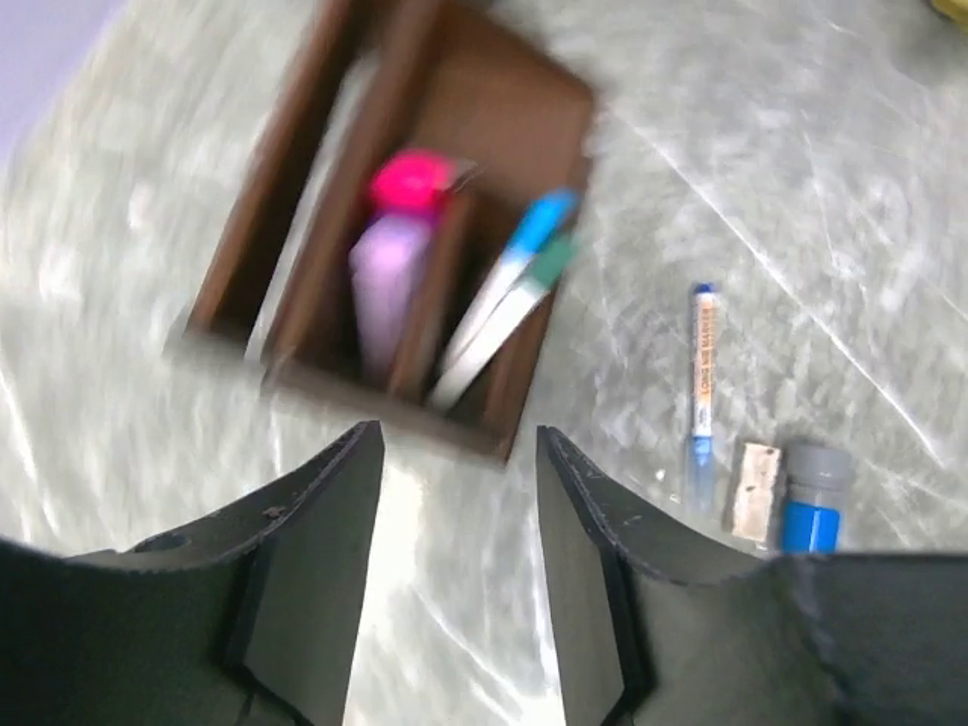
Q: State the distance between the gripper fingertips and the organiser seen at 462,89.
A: The gap is 20.5 cm.
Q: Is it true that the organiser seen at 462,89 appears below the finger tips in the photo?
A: No.
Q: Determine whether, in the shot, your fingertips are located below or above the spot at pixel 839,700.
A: The fingertips appear above the spot at pixel 839,700 in the shot.
